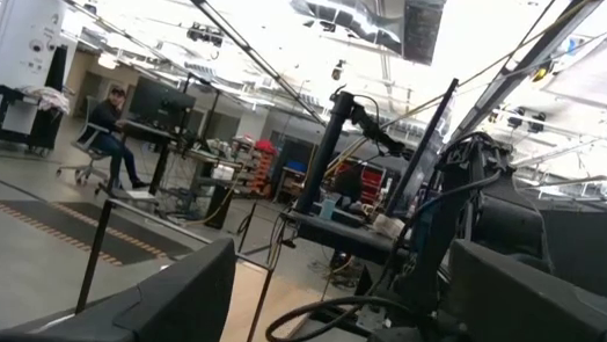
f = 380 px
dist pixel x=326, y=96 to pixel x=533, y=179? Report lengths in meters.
I get 2.440 meters.

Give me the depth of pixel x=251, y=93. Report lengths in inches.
That's 172.2 inches.

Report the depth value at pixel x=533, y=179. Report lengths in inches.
158.4 inches, roughly.

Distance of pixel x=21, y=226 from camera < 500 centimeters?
yes

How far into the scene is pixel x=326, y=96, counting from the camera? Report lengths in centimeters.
Approximately 419.4 centimeters.

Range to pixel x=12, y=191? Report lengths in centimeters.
Looks like 260.3 centimeters.

